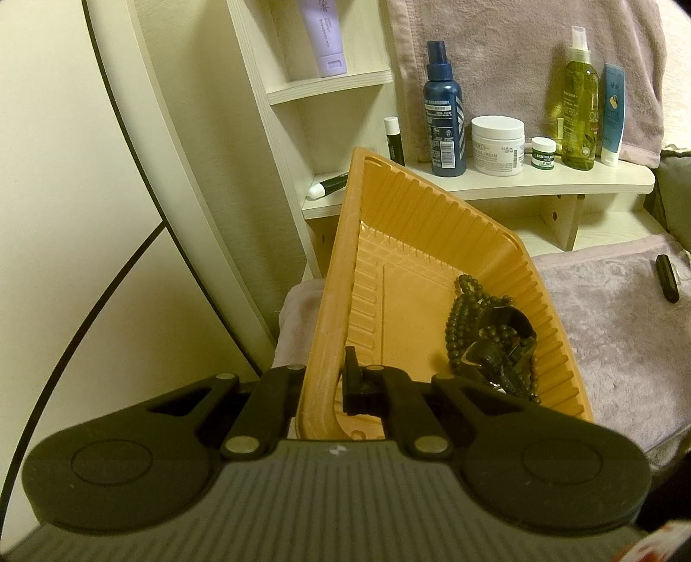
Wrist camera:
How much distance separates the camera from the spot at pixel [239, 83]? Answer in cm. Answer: I'd estimate 33.3 centimeters.
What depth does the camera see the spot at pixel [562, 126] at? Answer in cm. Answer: Close to 30.1 centimeters.
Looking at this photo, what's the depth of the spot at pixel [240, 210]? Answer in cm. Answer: That's 45.2 centimeters.
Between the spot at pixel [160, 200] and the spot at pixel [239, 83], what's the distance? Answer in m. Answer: Roughly 0.194 meters.
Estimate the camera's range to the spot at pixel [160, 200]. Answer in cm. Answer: 39.4 centimeters, roughly.
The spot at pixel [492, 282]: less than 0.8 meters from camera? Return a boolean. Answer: True
